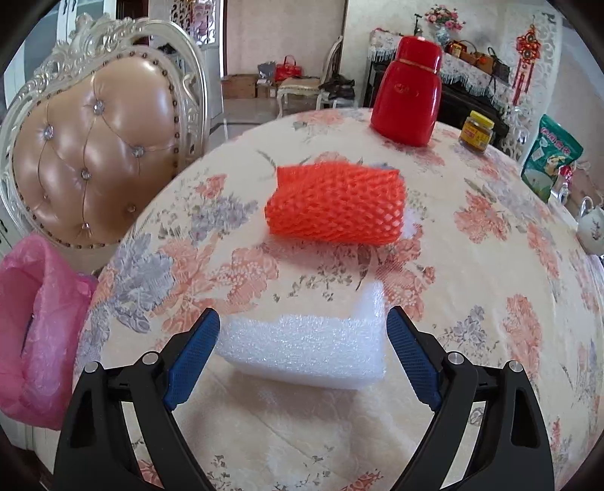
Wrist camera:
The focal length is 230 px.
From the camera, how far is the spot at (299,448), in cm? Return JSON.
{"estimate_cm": 10.8}
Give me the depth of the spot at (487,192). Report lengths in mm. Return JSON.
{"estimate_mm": 338}
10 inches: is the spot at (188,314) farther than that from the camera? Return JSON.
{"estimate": false}
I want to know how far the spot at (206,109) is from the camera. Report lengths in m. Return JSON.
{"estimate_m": 0.333}
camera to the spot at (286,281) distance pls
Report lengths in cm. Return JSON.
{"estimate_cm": 19.1}
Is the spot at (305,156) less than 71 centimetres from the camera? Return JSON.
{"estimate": true}
